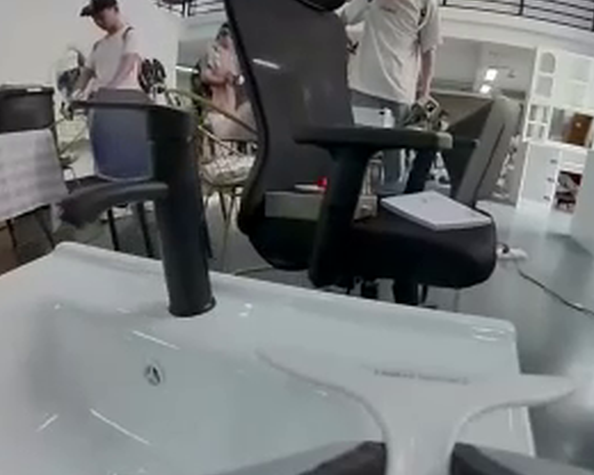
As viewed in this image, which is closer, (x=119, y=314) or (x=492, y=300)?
(x=119, y=314)

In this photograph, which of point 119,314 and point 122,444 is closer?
point 122,444

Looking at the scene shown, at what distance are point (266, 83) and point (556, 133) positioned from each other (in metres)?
4.465

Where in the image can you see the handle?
[410,444]

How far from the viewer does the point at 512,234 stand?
95.33 inches

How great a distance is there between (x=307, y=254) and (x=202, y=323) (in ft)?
1.401

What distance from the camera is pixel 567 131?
3.537m

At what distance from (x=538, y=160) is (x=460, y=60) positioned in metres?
2.463

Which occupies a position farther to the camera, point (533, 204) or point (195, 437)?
point (533, 204)

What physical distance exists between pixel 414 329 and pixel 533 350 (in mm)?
1121

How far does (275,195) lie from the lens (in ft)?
2.509

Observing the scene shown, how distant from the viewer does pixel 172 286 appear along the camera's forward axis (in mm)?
336

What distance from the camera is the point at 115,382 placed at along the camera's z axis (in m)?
0.310

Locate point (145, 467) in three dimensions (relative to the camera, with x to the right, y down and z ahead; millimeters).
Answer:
(-150, 197, 283)

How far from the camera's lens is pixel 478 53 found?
4573 millimetres

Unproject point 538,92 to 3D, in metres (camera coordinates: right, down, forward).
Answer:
(2.599, -1.775, 3.169)

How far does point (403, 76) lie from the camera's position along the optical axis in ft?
5.379

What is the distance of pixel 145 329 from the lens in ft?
1.076
